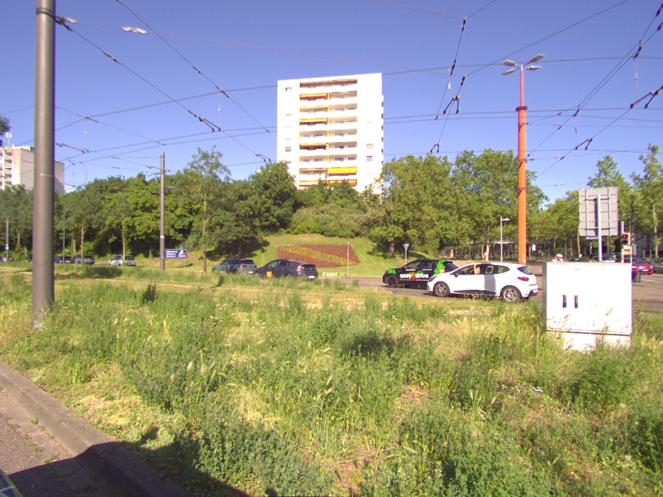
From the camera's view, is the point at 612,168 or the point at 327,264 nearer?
the point at 327,264

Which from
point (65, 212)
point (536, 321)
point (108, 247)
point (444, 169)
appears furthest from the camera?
point (444, 169)

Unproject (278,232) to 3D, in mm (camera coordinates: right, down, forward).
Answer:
(-6975, -1988, 53671)

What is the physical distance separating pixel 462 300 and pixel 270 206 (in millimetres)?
40424

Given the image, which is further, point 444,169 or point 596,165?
point 444,169

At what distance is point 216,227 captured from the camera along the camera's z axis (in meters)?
42.7

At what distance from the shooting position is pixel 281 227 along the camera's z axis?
54.2 meters

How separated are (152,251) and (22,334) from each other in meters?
54.4

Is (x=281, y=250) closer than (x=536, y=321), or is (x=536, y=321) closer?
(x=536, y=321)

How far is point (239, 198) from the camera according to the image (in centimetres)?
4478

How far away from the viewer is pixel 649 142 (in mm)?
47671

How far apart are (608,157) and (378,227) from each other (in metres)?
31.5

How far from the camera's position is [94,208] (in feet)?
120

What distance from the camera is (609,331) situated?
6.62 metres

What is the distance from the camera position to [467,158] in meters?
76.0

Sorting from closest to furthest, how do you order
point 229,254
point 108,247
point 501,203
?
point 229,254, point 108,247, point 501,203

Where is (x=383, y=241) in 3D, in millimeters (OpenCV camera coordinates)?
(6385, -861, 52755)

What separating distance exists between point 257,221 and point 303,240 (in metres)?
6.44

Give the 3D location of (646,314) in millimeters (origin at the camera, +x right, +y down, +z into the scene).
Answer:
(4824, 992, 6755)

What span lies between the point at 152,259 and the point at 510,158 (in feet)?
192

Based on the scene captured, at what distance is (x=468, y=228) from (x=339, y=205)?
24.4 meters

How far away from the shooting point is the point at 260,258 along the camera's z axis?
155 ft

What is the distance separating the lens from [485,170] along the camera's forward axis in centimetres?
7425
